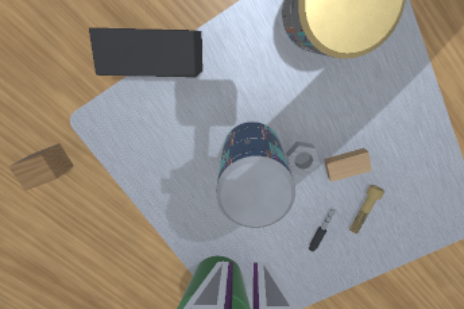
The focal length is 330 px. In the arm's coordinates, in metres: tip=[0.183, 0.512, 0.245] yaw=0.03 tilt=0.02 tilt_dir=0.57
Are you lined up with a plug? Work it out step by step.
Plug: at (321, 232)
Where the gripper would land: (242, 114)
Gap right in the image ≈ 0.103 m
Gap up in the image ≈ -0.145 m
Image right, in the arm's axes = (cos(yaw), sin(yaw)) = (cos(0.03), sin(0.03)) = (1.000, 0.030)
Image up, in the arm's axes = (-sin(yaw), cos(yaw)) = (-0.030, 1.000)
Move = gap right × image right + gap up × image up = 0.103 × (1.000, 0.030) + (-0.145) × (-0.030, 1.000) = (0.107, -0.142) m
Target = tip + move = (0.183, 0.512) + (0.107, -0.142) = (0.290, 0.370) m
Distance to move = √(0.107² + (-0.142)²) = 0.178 m
Lined up (within 0.02 m)? 0.178 ≥ 0.02, so no
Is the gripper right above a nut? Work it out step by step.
Nut: at (305, 165)
Where the gripper would land: (242, 114)
Gap right in the image ≈ 0.074 m
Gap up in the image ≈ -0.056 m
Image right, in the arm's axes = (cos(yaw), sin(yaw)) = (cos(0.03), sin(0.03)) = (1.000, 0.030)
Image up, in the arm's axes = (-sin(yaw), cos(yaw)) = (-0.030, 1.000)
Move = gap right × image right + gap up × image up = 0.074 × (1.000, 0.030) + (-0.056) × (-0.030, 1.000) = (0.076, -0.054) m
Target = tip + move = (0.183, 0.512) + (0.076, -0.054) = (0.259, 0.458) m
Distance to move = √(0.076² + (-0.054)²) = 0.093 m
Lined up (within 0.02 m)? 0.093 ≥ 0.02, so no
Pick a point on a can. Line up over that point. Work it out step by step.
Can: at (254, 177)
Where the gripper would land: (242, 114)
Gap right in the image ≈ 0.010 m
Gap up in the image ≈ -0.023 m
Image right, in the arm's axes = (cos(yaw), sin(yaw)) = (cos(0.03), sin(0.03)) = (1.000, 0.030)
Image up, in the arm's axes = (-sin(yaw), cos(yaw)) = (-0.030, 1.000)
Move = gap right × image right + gap up × image up = 0.010 × (1.000, 0.030) + (-0.023) × (-0.030, 1.000) = (0.011, -0.023) m
Target = tip + move = (0.183, 0.512) + (0.011, -0.023) = (0.194, 0.489) m
Distance to move = √(0.011² + (-0.023)²) = 0.025 m
Lined up to begin with (within 0.02 m)? 0.025 ≥ 0.02, so no
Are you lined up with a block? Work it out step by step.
Block: at (146, 51)
Where the gripper would land: (242, 114)
Gap right in the image ≈ -0.083 m
Gap up in the image ≈ 0.066 m
Image right, in the arm's axes = (cos(yaw), sin(yaw)) = (cos(0.03), sin(0.03)) = (1.000, 0.030)
Image up, in the arm's axes = (-sin(yaw), cos(yaw)) = (-0.030, 1.000)
Move = gap right × image right + gap up × image up = -0.083 × (1.000, 0.030) + 0.066 × (-0.030, 1.000) = (-0.085, 0.064) m
Target = tip + move = (0.183, 0.512) + (-0.085, 0.064) = (0.098, 0.576) m
Distance to move = √((-0.085)² + 0.064²) = 0.106 m
Lined up (within 0.02 m)? 0.106 ≥ 0.02, so no
